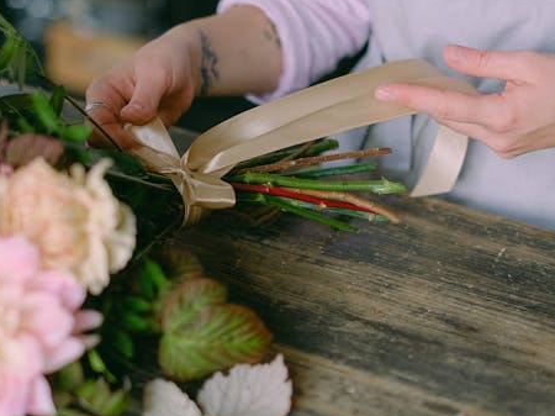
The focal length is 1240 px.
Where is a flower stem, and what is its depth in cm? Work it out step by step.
Location: (322, 184)
Edge pixels: (228, 179), (405, 189)
Size in the image = sqrt((405 - 228)^2 + (189 - 179)^2) = 177 px
Actual size: about 12.9 cm
Depth = focal length * actual size / size in the image = 1240 * 12.9 / 177 = 90.4 cm
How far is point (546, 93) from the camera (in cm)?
89.2
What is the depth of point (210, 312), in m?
0.735
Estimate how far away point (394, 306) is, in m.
0.837
